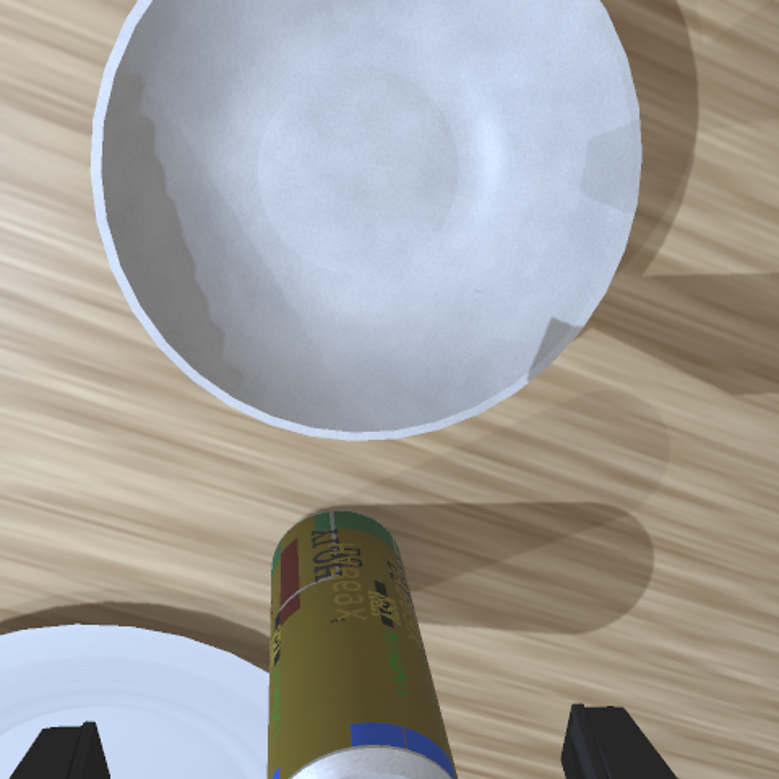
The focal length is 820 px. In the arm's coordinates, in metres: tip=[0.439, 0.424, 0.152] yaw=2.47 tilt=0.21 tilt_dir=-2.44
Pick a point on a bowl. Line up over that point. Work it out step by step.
Bowl: pixel (365, 198)
Going straight down, the gripper lands at: (305, 382)
Offset right in the picture ≈ 0.024 m
Offset up in the picture ≈ 0.057 m
Picture right, in the arm's axes = (cos(yaw), sin(yaw)) = (cos(2.47), sin(2.47)) = (-0.783, 0.622)
Picture up, in the arm's axes = (-sin(yaw), cos(yaw)) = (-0.622, -0.783)
Move = offset right × picture right + offset up × picture up = 0.024 × (-0.783, 0.622) + 0.057 × (-0.622, -0.783) = (-0.054, -0.030) m
Goal = tip + move = (0.439, 0.424) + (-0.054, -0.030) = (0.385, 0.394) m
Length of the move = √((-0.054)² + (-0.030)²) = 0.062 m
Lined up to begin with (within 0.02 m)? 0.062 ≥ 0.02, so no
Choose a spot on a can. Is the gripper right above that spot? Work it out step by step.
Can: pixel (349, 659)
Going straight down, the gripper lands at: (305, 382)
Offset right in the picture ≈ 0.009 m
Offset up in the picture ≈ -0.064 m
Picture right, in the arm's axes = (cos(yaw), sin(yaw)) = (cos(2.47), sin(2.47)) = (-0.783, 0.622)
Picture up, in the arm's axes = (-sin(yaw), cos(yaw)) = (-0.622, -0.783)
Move = offset right × picture right + offset up × picture up = 0.009 × (-0.783, 0.622) + (-0.064) × (-0.622, -0.783) = (0.033, 0.056) m
Goal = tip + move = (0.439, 0.424) + (0.033, 0.056) = (0.472, 0.480) m
Length of the move = √(0.033² + 0.056²) = 0.065 m
Lined up (within 0.02 m)? 0.065 ≥ 0.02, so no
